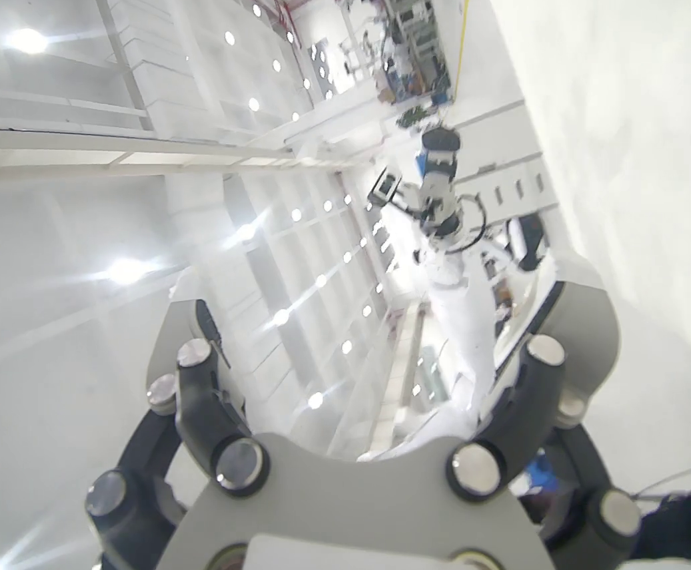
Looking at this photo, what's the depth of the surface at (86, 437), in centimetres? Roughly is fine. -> about 285 centimetres
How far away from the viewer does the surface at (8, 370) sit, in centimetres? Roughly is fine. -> about 241 centimetres
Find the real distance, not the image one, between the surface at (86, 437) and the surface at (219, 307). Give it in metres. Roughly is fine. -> about 1.97 metres
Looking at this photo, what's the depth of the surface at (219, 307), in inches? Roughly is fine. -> about 172 inches
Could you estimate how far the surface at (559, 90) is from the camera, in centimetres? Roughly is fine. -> about 43 centimetres
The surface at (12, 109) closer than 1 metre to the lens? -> no
